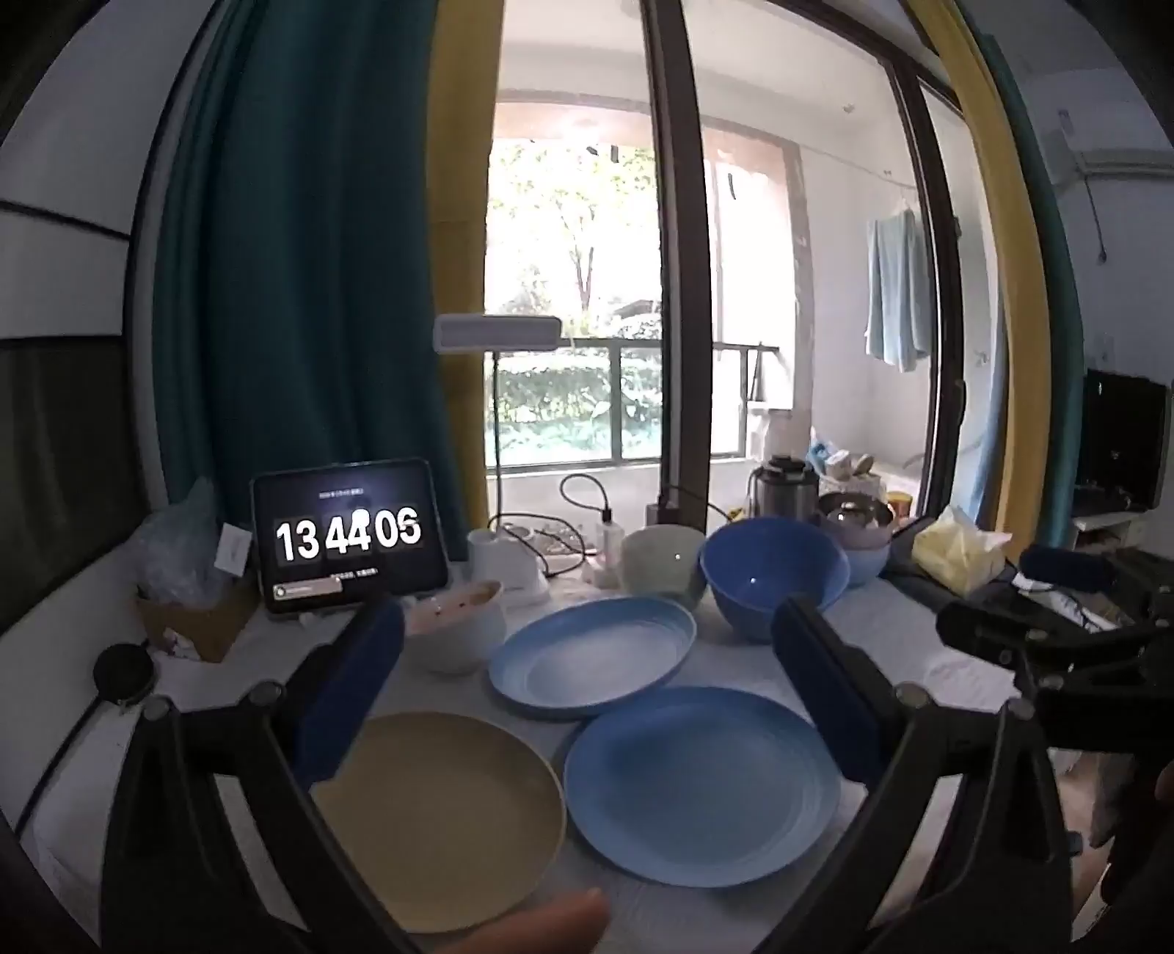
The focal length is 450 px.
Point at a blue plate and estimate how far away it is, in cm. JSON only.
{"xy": [690, 787], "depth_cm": 26.1}
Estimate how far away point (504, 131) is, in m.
1.743
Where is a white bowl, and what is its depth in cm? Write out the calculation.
Pixel: (658, 558)
Edge pixels: (620, 562), (700, 568)
Span in pixels = √((700 − 620)² + (568 − 562)²) = 80 px
Actual span ≈ 8.8 cm
Depth = focal length × actual span ÷ span in pixels = 450 × 8.8 ÷ 80 = 49.5 cm
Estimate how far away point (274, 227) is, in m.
0.419
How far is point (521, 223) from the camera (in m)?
1.905
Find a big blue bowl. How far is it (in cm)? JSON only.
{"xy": [760, 561], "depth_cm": 50.4}
